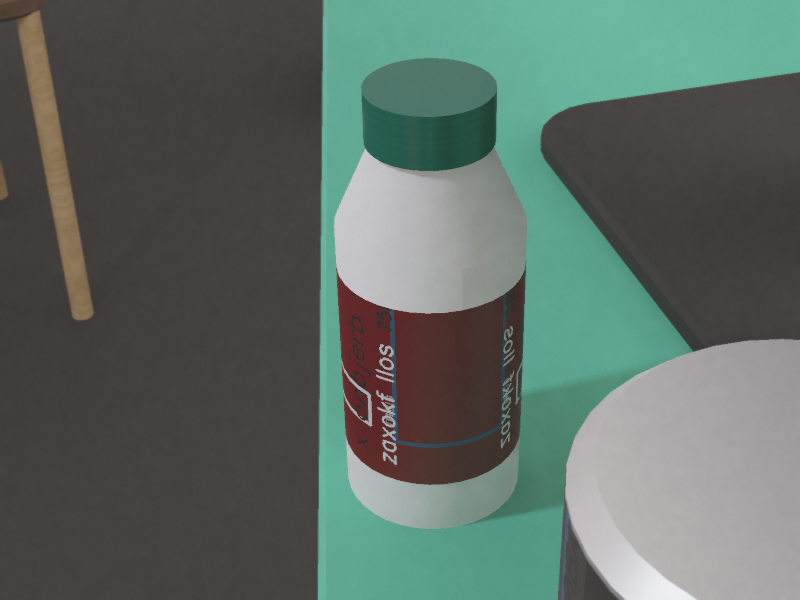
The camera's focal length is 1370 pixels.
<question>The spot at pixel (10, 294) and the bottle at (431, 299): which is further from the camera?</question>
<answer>spot at pixel (10, 294)</answer>
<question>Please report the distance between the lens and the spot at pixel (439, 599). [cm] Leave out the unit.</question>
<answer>32.5</answer>
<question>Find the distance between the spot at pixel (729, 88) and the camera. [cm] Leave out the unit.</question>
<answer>52.8</answer>
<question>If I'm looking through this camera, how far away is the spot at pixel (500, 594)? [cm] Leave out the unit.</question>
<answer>32.6</answer>
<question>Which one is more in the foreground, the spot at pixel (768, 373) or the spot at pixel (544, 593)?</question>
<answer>spot at pixel (768, 373)</answer>
